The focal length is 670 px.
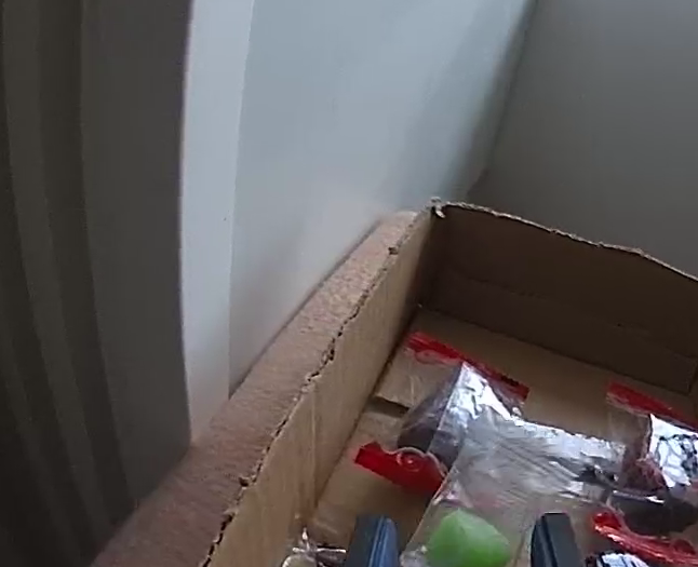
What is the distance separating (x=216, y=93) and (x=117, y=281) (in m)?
0.073

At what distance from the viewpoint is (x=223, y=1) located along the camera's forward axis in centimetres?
17.2

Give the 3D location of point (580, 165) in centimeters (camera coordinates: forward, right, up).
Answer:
(77.9, 28.0, 15.0)

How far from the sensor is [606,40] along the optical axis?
2.285 ft

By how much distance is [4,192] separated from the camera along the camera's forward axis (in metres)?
0.225

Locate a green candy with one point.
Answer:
(468, 552)

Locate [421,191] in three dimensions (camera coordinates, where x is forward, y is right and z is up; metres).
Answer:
(0.542, 0.058, 0.076)

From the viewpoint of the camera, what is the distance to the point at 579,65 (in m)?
0.724

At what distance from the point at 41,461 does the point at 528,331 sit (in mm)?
267

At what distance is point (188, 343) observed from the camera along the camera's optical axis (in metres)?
0.227

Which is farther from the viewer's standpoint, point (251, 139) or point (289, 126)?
point (289, 126)

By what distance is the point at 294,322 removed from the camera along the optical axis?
33.5cm

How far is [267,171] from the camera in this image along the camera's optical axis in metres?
0.259

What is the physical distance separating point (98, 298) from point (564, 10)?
662 mm

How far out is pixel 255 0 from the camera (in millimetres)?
198

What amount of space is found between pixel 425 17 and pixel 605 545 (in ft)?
1.015

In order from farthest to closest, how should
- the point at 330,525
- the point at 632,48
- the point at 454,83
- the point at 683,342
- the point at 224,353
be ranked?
the point at 632,48 > the point at 454,83 > the point at 683,342 > the point at 224,353 > the point at 330,525
